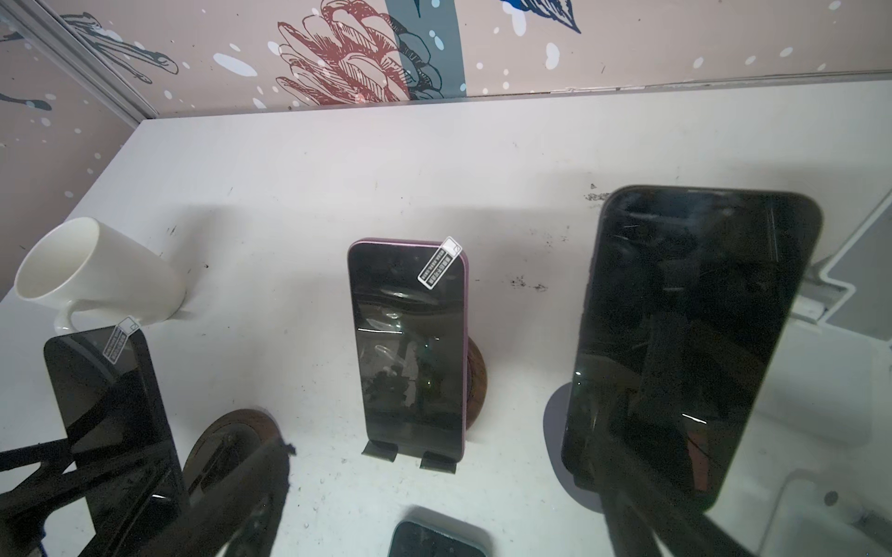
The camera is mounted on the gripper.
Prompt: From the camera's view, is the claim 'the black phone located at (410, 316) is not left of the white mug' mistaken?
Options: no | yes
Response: no

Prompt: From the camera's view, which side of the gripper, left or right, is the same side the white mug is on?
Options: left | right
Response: left

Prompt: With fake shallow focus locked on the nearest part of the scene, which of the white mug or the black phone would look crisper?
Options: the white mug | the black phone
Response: the black phone

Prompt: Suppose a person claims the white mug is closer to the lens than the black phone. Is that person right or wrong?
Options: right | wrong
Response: wrong

